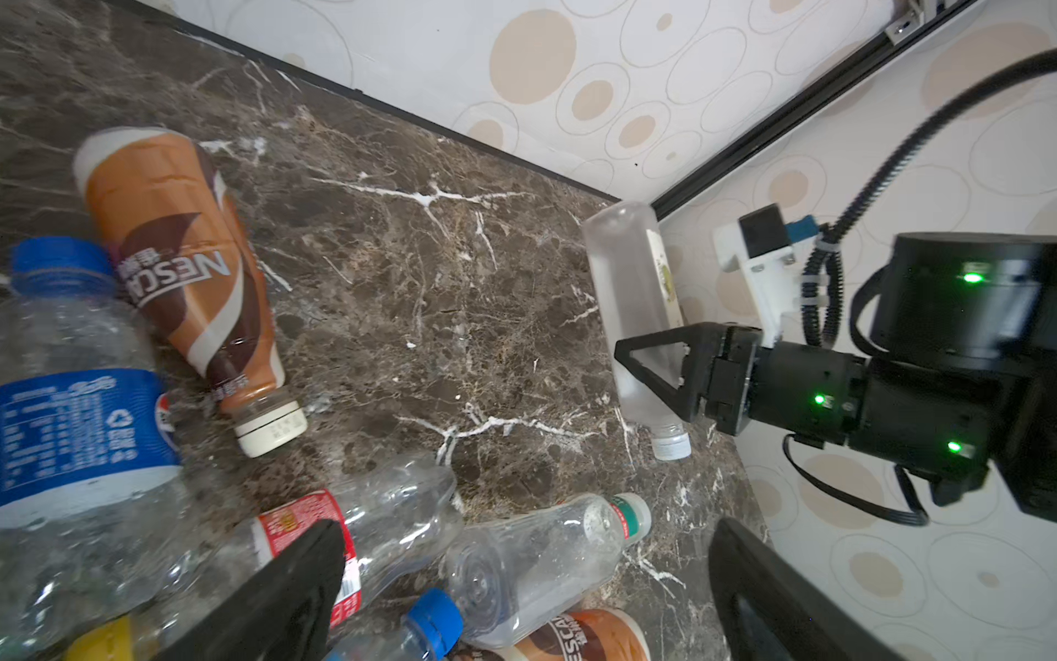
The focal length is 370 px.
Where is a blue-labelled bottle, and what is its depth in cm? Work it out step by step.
Location: (93, 492)
Edge pixels: (95, 245), (95, 622)
Size in the image = 622 − 245 = 377 px
True size ≈ 15.3 cm
Distance from the camera = focal length × true size ÷ size in the image = 370 × 15.3 ÷ 377 = 15.0 cm
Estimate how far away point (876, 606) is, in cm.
54.3
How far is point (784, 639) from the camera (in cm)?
6.8
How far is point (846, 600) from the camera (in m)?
0.567
